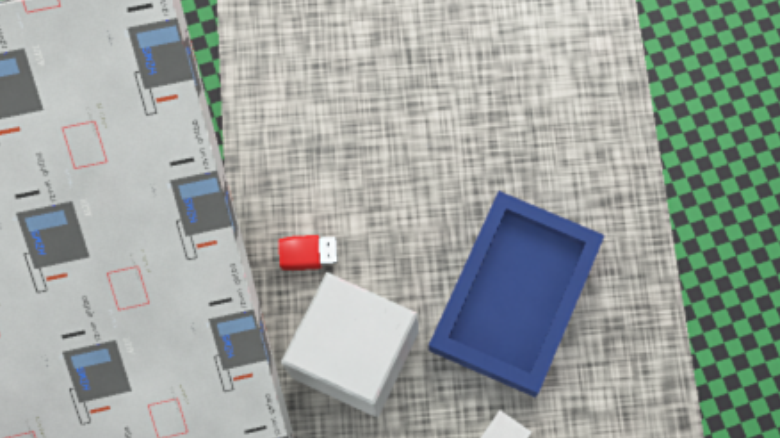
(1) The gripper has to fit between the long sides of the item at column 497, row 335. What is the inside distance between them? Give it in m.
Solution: 0.047m
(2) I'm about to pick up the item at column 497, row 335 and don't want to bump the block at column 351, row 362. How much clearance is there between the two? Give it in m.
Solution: 0.009m
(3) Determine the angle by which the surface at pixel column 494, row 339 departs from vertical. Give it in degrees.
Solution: 90 degrees
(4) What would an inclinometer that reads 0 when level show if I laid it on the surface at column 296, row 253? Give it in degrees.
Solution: 1 degree
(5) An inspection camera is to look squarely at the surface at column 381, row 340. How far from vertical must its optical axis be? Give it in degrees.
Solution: 0 degrees
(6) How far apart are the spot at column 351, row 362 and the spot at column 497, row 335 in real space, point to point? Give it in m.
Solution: 0.088m
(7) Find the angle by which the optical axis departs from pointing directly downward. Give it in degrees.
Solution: 18 degrees
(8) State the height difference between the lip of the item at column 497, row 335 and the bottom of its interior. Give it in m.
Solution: 0.008m
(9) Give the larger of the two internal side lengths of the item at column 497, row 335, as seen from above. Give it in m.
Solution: 0.078m
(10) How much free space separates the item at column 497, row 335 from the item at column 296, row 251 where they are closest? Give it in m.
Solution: 0.064m
